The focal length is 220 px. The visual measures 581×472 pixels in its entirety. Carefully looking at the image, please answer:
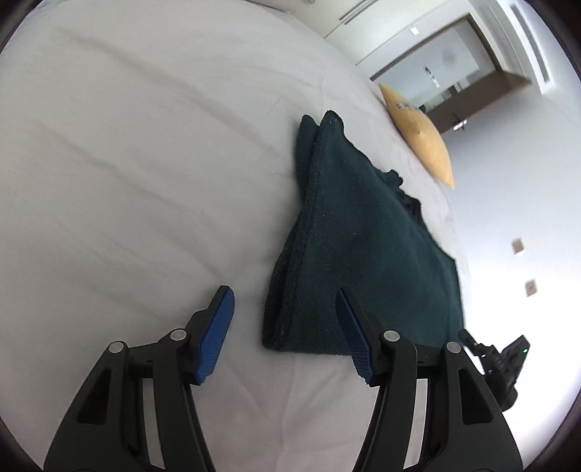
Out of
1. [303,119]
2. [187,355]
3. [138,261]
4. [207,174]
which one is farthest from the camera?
[303,119]

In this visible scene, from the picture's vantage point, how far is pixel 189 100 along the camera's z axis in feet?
0.476

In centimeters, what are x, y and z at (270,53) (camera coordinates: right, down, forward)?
(-2.2, -30.5, 28.5)

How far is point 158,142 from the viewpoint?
0.118 metres

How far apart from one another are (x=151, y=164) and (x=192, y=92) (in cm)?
8.8

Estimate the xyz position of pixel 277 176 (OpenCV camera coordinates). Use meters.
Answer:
(-0.005, -0.047, 0.174)

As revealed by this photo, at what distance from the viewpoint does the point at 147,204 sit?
102 mm

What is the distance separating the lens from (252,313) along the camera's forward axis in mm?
125

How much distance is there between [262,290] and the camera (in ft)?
0.440

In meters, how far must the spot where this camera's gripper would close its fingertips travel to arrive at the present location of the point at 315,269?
0.038

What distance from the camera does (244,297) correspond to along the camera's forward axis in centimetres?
12.5

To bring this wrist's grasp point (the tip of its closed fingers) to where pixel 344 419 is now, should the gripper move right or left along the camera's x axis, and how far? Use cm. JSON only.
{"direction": "right", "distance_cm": 4.9}

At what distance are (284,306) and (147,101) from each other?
0.172 metres

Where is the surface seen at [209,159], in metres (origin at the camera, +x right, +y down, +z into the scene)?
(-0.049, -0.050, 0.138)

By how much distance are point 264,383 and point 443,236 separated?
63.6 centimetres

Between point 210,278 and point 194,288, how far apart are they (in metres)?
0.011

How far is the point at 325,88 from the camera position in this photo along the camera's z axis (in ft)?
1.162

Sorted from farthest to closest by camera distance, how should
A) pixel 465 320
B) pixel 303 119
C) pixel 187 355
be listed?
pixel 465 320 → pixel 303 119 → pixel 187 355

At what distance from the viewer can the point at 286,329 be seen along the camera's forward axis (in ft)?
0.418

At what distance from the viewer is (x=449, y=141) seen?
74.12 inches

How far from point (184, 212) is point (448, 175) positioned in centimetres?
106.5

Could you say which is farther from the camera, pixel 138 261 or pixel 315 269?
pixel 315 269

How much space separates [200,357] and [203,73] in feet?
0.758

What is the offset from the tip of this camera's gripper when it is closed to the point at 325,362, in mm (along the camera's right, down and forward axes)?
(31, 57, 13)

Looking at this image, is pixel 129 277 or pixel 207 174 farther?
pixel 207 174

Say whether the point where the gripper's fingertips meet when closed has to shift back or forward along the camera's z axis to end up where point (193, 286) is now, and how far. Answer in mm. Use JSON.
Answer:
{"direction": "back", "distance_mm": 26}
